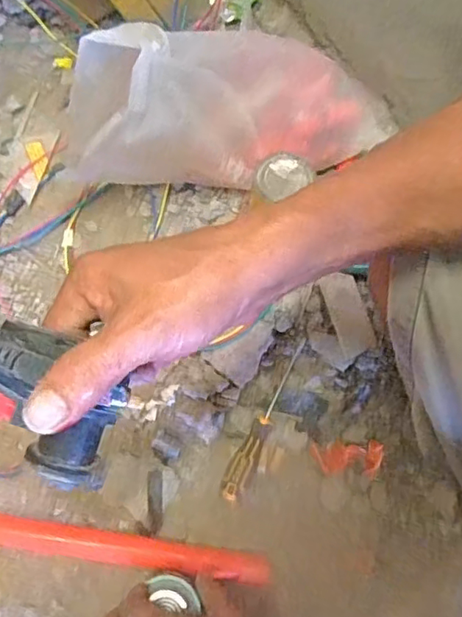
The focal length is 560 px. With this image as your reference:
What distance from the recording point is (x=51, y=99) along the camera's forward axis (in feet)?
2.933

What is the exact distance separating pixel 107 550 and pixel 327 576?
259mm

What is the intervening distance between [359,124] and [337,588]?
593mm

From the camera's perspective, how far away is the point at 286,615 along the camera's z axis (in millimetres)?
678

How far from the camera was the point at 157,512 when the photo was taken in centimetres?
69.3

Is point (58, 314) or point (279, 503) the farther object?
point (279, 503)

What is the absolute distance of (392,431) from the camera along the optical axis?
2.386ft

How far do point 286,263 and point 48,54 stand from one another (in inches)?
32.56

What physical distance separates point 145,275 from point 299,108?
21.77 inches

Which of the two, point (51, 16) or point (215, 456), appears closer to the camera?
point (215, 456)

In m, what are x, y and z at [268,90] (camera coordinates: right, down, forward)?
(0.049, -0.280, 0.715)

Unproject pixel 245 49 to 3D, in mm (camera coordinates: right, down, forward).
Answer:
(18, -316, 681)

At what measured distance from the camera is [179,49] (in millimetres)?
628

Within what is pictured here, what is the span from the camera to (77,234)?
0.801 m

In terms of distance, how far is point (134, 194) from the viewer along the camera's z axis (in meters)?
0.828

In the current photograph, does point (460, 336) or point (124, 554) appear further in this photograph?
point (124, 554)

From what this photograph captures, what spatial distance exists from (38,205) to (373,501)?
0.609m

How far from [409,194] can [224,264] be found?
0.361 feet

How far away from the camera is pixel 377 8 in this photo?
2.388ft

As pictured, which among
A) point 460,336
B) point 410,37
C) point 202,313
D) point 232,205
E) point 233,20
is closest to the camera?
point 202,313

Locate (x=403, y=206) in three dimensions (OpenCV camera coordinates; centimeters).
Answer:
(9.1, -5.4, 29.7)

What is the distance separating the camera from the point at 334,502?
673 mm

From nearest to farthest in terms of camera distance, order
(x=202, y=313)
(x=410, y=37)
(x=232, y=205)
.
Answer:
(x=202, y=313) → (x=410, y=37) → (x=232, y=205)
